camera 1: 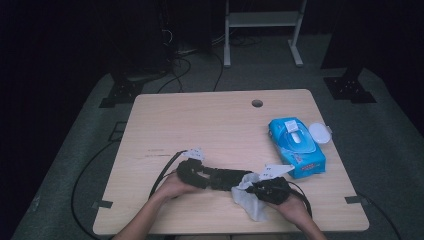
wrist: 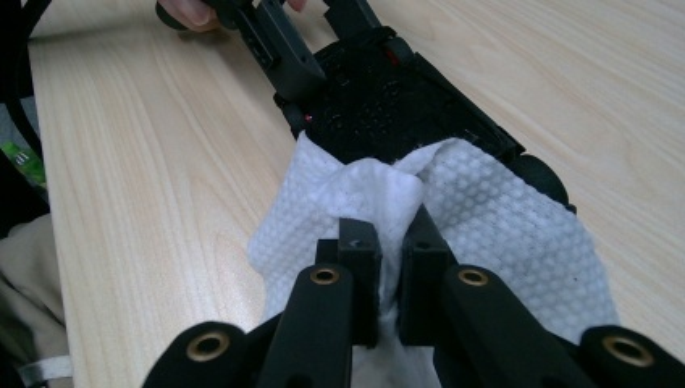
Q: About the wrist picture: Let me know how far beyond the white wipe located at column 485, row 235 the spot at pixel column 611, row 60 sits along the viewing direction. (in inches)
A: Estimated 3.9 inches.
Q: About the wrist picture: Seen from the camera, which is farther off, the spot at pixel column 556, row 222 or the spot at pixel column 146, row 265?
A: My answer is the spot at pixel column 146, row 265.
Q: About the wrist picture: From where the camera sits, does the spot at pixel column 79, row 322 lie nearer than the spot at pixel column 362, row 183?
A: No
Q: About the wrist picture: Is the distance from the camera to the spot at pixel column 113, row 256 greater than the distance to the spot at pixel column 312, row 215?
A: Yes
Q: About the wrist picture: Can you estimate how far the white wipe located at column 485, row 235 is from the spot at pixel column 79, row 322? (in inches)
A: Best guess: 6.3 inches.
